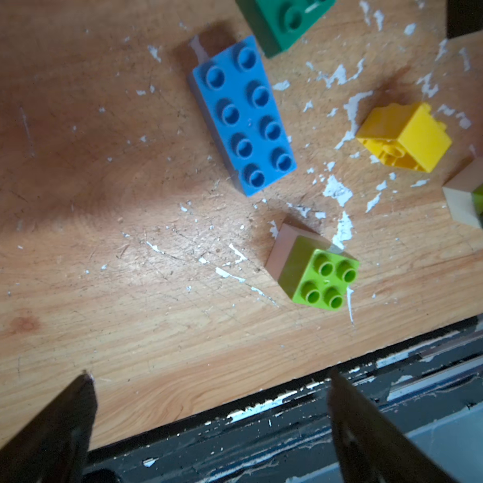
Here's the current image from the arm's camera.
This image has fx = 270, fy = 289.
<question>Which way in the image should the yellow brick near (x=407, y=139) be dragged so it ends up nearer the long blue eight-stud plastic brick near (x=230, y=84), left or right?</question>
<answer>left</answer>
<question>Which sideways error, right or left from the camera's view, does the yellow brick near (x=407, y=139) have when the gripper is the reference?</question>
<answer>right</answer>
